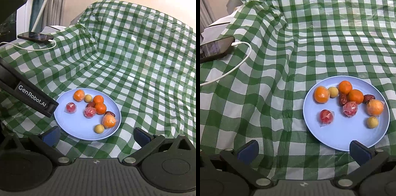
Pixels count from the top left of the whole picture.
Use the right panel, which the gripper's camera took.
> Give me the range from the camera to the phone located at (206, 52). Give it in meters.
0.256 m
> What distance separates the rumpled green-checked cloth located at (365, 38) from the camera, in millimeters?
479 mm
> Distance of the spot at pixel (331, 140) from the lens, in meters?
0.272 m
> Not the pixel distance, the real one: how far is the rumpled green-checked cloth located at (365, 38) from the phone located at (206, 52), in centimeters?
54.5 cm
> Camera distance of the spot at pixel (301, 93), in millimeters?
361 mm
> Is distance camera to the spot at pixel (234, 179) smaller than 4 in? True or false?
True
